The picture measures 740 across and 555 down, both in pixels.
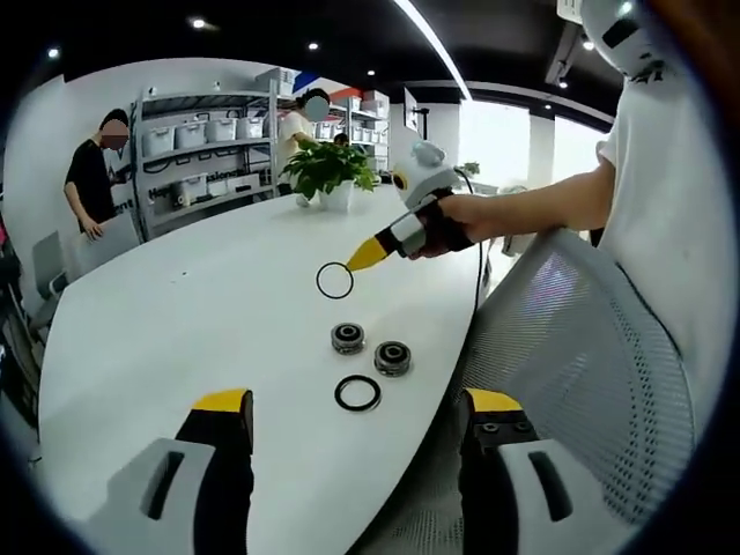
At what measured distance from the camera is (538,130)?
11.948ft

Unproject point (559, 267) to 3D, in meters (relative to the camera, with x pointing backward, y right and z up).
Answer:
(-0.225, 0.230, 0.017)

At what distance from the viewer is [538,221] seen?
10.24 inches

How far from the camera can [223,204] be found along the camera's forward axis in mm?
2292

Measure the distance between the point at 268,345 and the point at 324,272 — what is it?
219 millimetres

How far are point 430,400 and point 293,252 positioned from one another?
18.43 inches

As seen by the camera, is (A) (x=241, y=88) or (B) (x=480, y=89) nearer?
(A) (x=241, y=88)

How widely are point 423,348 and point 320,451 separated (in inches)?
7.07

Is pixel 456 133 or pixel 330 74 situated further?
pixel 456 133

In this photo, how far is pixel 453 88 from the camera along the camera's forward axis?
4057 millimetres

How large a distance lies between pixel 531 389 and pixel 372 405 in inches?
6.42

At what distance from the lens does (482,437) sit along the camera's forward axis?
6.5cm

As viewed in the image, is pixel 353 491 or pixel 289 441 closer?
pixel 353 491

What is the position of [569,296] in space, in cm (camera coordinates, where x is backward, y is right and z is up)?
(-18.8, 21.0, -1.6)

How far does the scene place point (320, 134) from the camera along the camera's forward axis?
2975 mm

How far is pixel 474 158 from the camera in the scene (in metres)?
4.639

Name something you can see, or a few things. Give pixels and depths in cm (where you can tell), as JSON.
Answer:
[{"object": "thick ring", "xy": [359, 392]}, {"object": "thin ring", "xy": [334, 281]}, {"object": "plant", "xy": [327, 169], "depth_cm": 84.4}]

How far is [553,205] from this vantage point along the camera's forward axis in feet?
0.791
